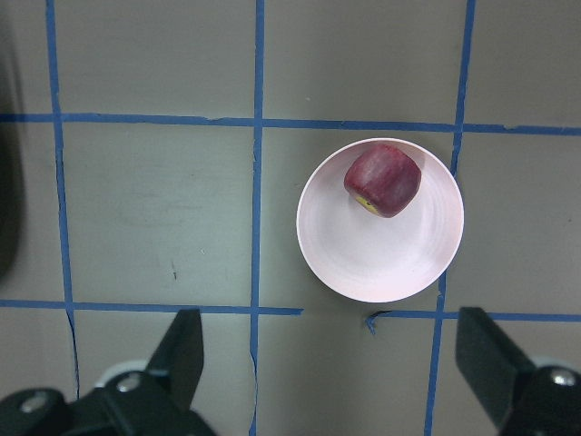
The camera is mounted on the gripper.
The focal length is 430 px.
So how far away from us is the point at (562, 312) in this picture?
around 0.546 meters
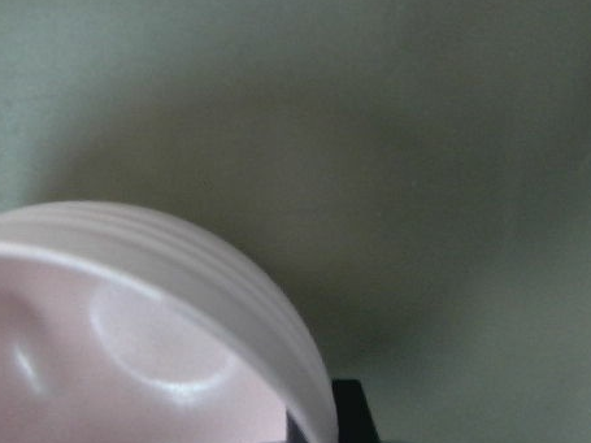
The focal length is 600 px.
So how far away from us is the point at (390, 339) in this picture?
around 0.178 meters
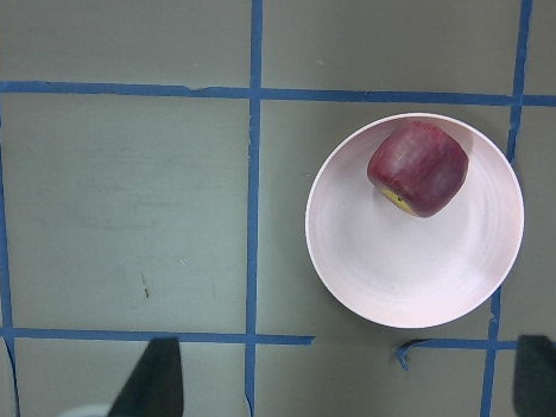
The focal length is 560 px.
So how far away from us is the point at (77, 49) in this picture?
around 0.504 meters
